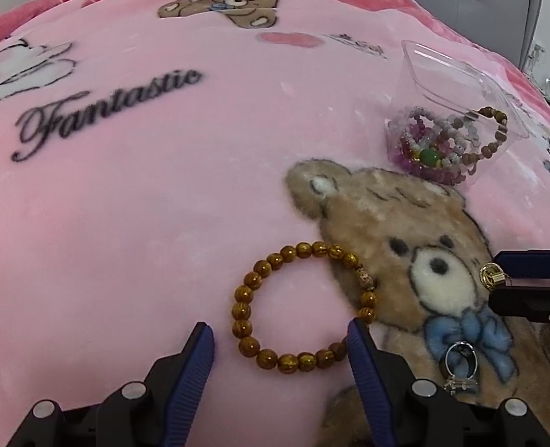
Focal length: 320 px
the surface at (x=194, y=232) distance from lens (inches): 5.9
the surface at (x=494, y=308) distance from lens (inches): 5.4
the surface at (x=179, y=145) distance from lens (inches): 7.5
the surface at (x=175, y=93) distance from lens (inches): 8.9
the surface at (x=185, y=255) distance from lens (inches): 5.5
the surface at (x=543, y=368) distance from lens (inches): 4.7
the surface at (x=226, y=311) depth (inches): 4.9
